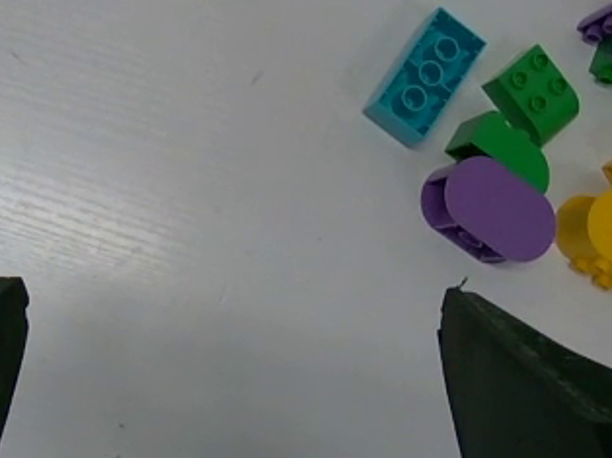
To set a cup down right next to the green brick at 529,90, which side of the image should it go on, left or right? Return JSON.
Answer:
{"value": "right"}
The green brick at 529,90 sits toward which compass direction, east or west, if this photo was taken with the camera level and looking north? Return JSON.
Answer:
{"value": "east"}
